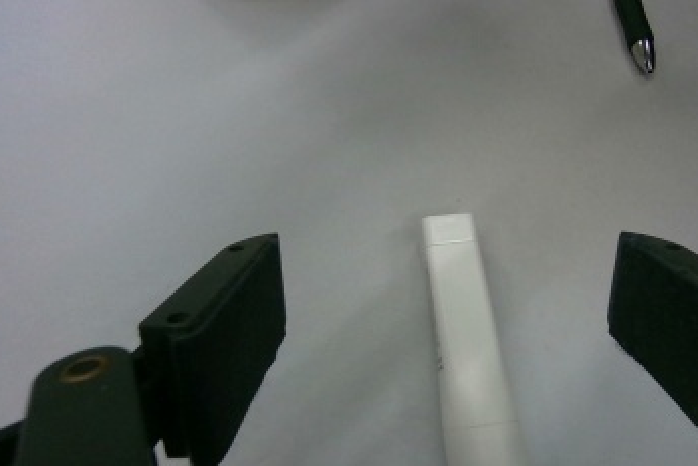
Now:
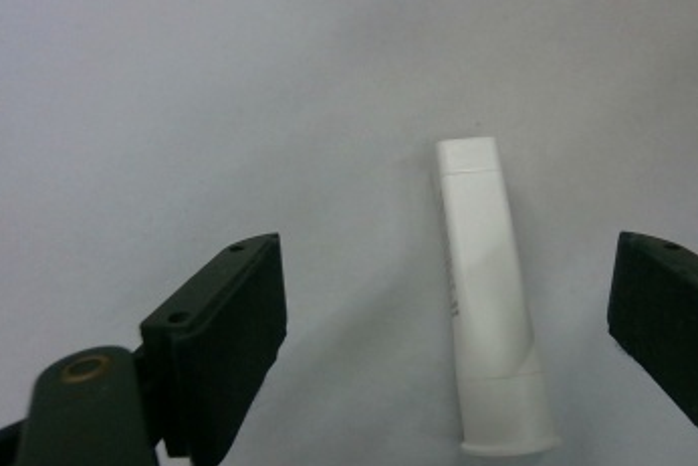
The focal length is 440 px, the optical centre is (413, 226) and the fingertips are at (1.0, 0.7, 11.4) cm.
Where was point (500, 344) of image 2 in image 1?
[480, 395]
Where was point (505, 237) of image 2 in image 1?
[482, 299]
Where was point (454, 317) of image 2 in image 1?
[439, 372]
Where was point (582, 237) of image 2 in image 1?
[552, 297]
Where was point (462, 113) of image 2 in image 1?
[445, 192]
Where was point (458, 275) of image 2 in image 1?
[442, 332]
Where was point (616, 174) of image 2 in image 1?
[580, 241]
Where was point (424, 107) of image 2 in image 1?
[411, 187]
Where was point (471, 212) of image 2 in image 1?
[451, 278]
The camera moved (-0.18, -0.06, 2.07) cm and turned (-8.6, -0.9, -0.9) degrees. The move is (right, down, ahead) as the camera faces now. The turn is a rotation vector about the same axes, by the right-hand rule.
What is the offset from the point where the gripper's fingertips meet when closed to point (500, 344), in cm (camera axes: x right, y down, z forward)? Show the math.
Match in image 1: (480, 395)
Lens distortion: small
Without the rotation = (480, 395) rotated by (8.6, 0.9, 0.9) degrees = (482, 324)
Shift in y = 324 − 344 = -20 px
Pixels from centre = 324 − 226 = 98 px
Depth = (focal length × move down − pixels from centre × move ahead) ÷ shift = (440 × (-0.06) − 98 × 2.07) ÷ (-20) = (-26.4 − 202.86) ÷ (-20) = -229.26 ÷ (-20) = 11.5 cm
Right of the camera = (x − centre x) × depth ÷ focal length = (500 − 413) × 11.5 ÷ 440 = 2.3 cm
Down from the camera = (y − centre y) × depth ÷ focal length = (344 − 226) × 11.5 ÷ 440 = 3.1 cm
From the fingertips = (right, down, depth) − fingertips = (2.3, 3.1, 11.5) − (1.0, 0.7, 11.4) = (1.3, 2.4, 0.1) cm
Between the fingers? no
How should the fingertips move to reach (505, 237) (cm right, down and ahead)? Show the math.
Match in image 1: (482, 299)
Lens distortion: small
Without the rotation = (482, 299) rotated by (8.6, 0.9, 0.9) degrees = (487, 234)
Shift in x = 487 − 505 = -18 px
Pixels from centre = 487 − 413 = 74 px
Depth = (focal length × move right − pixels from centre × move ahead) ÷ shift = (440 × (-0.18) − 74 × 2.07) ÷ (-18) = (-79.2 − 153.18) ÷ (-18) = -232.38 ÷ (-18) = 12.9 cm
Right of the camera = (x − centre x) × depth ÷ focal length = (505 − 413) × 12.9 ÷ 440 = 2.7 cm
Down from the camera = (y − centre y) × depth ÷ focal length = (237 − 226) × 12.9 ÷ 440 = 0.3 cm
From the fingertips = (right, down, depth) − fingertips = (2.7, 0.3, 12.9) − (1.0, 0.7, 11.4) = (1.7, -0.4, 1.5) cm
Between the fingers? no
